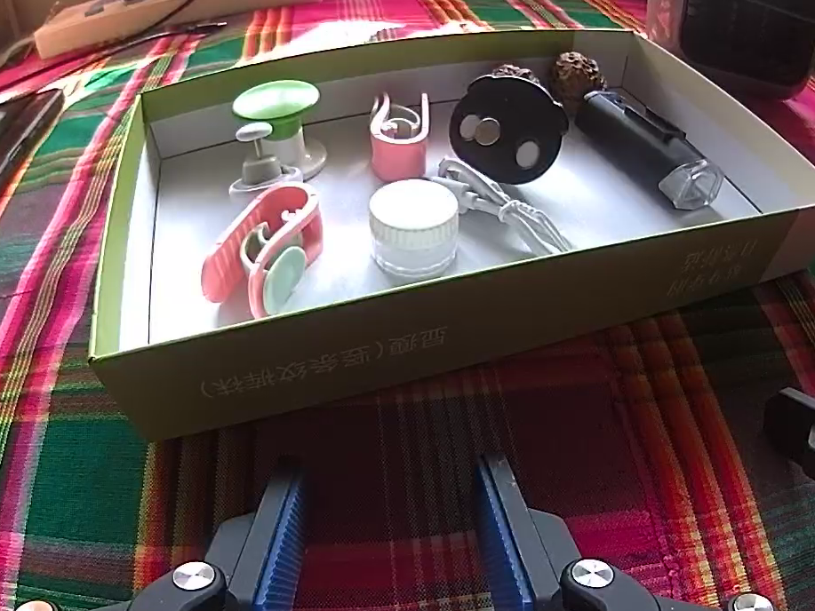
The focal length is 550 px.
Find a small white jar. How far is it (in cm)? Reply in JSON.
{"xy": [413, 226], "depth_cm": 15.5}
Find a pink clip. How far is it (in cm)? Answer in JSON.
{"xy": [400, 142], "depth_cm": 18.8}
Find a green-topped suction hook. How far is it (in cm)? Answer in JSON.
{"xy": [273, 120], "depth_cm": 18.2}
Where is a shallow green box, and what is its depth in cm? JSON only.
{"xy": [302, 351], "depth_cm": 12.3}
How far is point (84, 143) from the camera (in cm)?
24.0
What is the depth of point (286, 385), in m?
0.131
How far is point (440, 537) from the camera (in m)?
0.119
